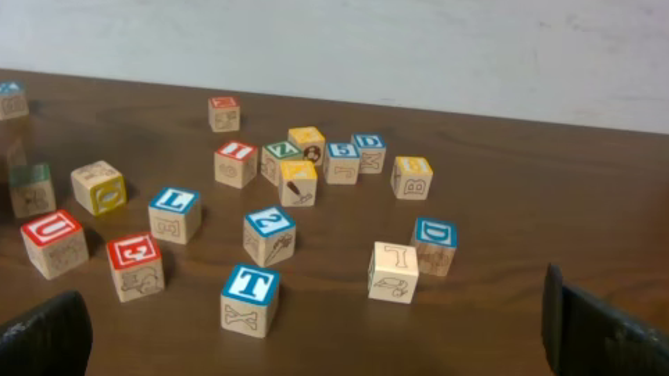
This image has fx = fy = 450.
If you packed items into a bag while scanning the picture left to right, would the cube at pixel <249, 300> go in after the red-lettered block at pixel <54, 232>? yes
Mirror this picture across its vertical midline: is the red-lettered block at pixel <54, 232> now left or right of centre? right
